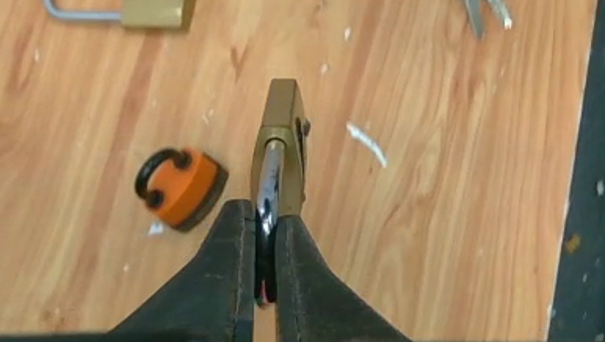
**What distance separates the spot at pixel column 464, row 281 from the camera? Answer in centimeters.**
The spot at pixel column 464, row 281 sits about 36.0 centimeters away.

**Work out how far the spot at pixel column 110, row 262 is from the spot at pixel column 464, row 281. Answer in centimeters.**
roughly 20.6 centimeters

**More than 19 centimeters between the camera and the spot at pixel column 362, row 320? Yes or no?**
No.

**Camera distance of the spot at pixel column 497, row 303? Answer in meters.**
Around 0.354 meters.

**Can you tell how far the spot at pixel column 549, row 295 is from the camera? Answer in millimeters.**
The spot at pixel column 549, row 295 sits about 349 millimeters away.

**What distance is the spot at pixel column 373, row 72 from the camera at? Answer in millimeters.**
400 millimeters from the camera.

